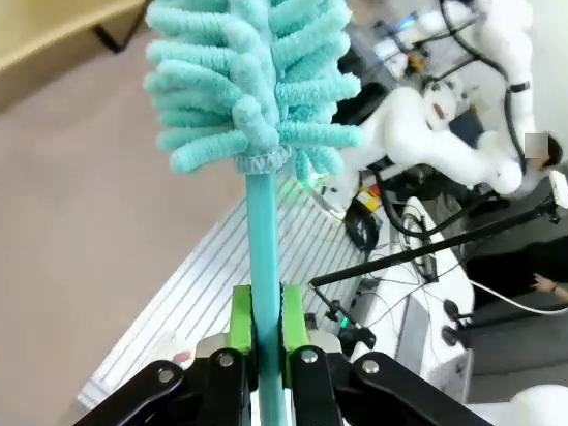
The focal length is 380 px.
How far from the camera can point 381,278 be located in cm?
112.0

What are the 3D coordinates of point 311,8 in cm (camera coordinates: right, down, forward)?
(0.9, -6.1, 10.2)

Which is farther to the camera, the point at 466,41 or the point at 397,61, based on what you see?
the point at 397,61

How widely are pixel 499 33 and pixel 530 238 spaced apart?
10.031ft

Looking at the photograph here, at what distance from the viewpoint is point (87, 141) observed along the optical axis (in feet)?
1.939

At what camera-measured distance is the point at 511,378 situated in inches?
89.10

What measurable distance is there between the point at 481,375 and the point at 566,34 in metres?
3.061

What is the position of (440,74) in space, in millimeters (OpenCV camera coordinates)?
(1050, -923, 2260)

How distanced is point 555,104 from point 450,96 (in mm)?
1610

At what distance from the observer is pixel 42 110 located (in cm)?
54.5

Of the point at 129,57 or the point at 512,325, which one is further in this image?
the point at 512,325

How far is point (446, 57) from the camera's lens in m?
2.418

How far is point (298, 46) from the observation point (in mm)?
105

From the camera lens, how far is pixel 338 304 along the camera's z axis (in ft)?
3.108

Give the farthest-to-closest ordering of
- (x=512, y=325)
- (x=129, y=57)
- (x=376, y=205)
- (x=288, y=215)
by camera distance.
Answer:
(x=512, y=325)
(x=376, y=205)
(x=288, y=215)
(x=129, y=57)

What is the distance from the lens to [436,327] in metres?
1.238

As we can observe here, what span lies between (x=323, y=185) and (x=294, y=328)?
3.380 ft

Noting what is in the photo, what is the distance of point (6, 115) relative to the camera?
0.496m

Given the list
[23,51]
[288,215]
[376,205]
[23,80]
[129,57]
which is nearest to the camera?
[23,51]

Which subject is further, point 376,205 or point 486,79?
point 486,79

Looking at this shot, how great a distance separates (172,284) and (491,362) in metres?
2.743

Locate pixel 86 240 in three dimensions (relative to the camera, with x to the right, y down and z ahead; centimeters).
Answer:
(-31.6, 4.3, 54.5)

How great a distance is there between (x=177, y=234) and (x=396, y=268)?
762mm
